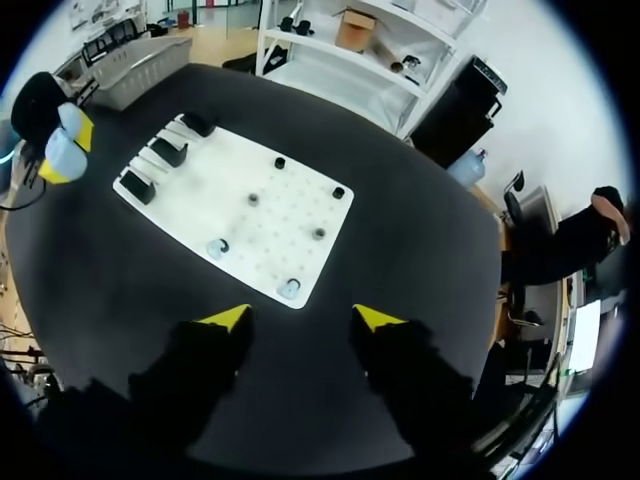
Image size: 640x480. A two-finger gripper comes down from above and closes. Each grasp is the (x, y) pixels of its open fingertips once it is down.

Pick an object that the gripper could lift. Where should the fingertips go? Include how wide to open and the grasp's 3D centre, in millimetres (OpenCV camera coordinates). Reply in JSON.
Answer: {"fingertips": [[160, 168], [181, 145]], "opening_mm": 43, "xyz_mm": [-175, -98, 218]}

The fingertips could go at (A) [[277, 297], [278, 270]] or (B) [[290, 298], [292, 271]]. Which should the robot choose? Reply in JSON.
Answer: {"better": "B", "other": "slips"}

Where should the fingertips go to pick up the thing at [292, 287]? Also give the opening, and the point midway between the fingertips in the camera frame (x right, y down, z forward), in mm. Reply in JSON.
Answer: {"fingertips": [[281, 271], [300, 301]], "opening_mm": 36, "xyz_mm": [-17, 53, 206]}

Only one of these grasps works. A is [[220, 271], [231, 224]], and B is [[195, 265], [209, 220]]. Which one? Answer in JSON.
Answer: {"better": "A", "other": "misses"}

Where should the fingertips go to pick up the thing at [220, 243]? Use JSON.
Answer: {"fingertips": [[219, 261], [224, 232]]}

